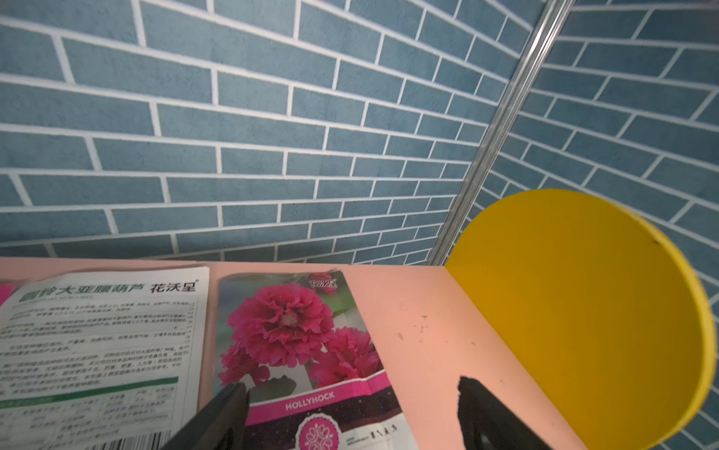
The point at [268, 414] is 0.0 cm above the table.
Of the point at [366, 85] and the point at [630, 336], the point at [366, 85] is higher.
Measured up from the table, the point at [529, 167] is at 9.6 cm.
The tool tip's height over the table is 7.8 cm.
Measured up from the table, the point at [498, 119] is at 15.7 cm.
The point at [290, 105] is 10.5 cm above the table.
